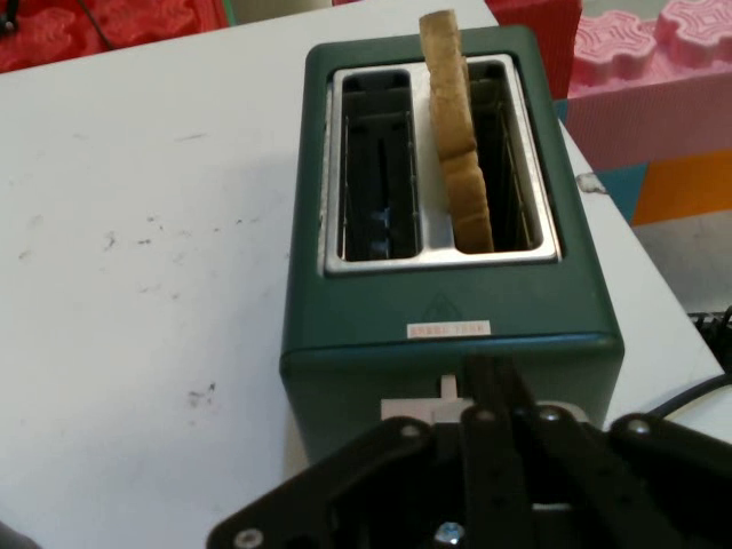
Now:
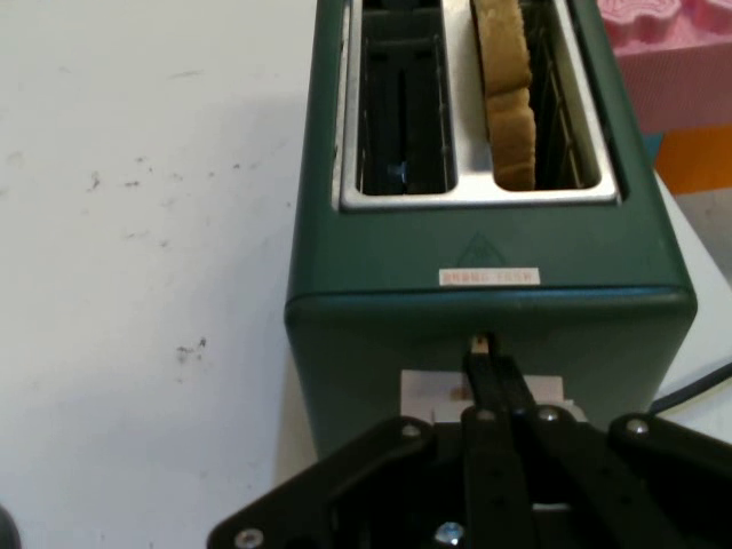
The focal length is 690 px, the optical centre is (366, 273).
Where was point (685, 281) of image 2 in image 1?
[613, 328]
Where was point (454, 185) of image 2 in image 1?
[421, 250]
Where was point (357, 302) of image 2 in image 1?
[339, 354]
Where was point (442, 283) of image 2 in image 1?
[409, 336]
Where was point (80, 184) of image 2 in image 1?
[97, 244]
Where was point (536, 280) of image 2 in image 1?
[488, 331]
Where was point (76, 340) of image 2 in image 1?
[97, 388]
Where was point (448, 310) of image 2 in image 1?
[416, 359]
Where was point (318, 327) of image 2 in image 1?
[307, 377]
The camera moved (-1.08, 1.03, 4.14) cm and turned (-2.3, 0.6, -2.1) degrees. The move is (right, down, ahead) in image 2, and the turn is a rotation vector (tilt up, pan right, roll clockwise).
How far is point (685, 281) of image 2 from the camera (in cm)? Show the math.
Same point in image 1: (613, 328)
Lens distortion: small
Corrected for the turn = (613, 328) rotated by (2.3, -0.6, 2.1) degrees = (603, 309)
Shift in x = 603 - 685 = -82 px
Pixels from centre = 603 - 366 = 237 px
Depth = (focal length × move right - pixels from centre × move ahead) / shift = (690 × (-1.08) - 237 × 4.14) / (-82) = (-745.2 - 981.18) / (-82) = -1726.38 / (-82) = 21.1 cm
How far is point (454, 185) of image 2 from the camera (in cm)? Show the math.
Same point in image 1: (421, 250)
Lens distortion: small
Corrected for the turn = (421, 250) rotated by (2.3, -0.6, 2.1) degrees = (415, 224)
Shift in x = 415 - 454 = -39 px
Pixels from centre = 415 - 366 = 49 px
Depth = (focal length × move right - pixels from centre × move ahead) / shift = (690 × (-1.08) - 49 × 4.14) / (-39) = (-745.2 - 202.86) / (-39) = -948.06 / (-39) = 24.3 cm
